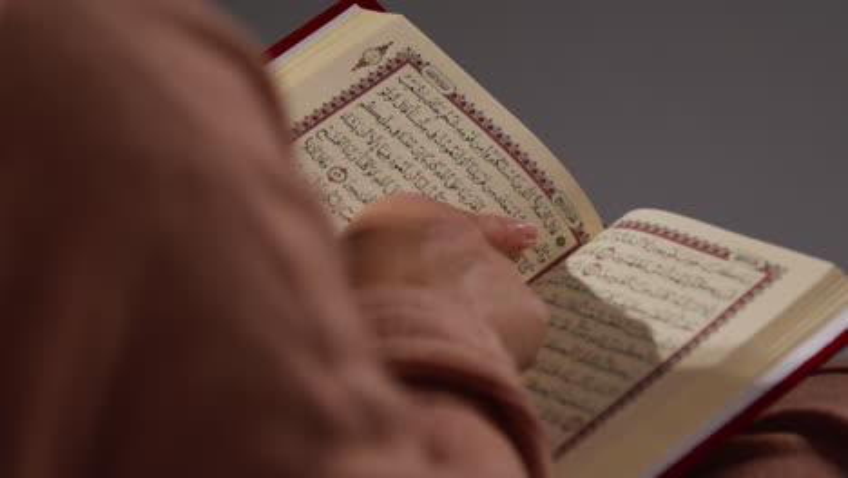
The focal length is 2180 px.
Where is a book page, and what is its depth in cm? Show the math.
Location: (421, 134)
Edges: (276, 62), (595, 232)
Size in pixels = √((595 − 276)² + (232 − 62)²) = 361 px
Physical size ≈ 16.0 cm
Distance = focal length × physical size ÷ size in pixels = 2180 × 16.0 ÷ 361 = 96.6 cm
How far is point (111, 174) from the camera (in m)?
0.602
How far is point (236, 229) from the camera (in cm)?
60.9
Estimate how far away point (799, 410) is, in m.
0.849
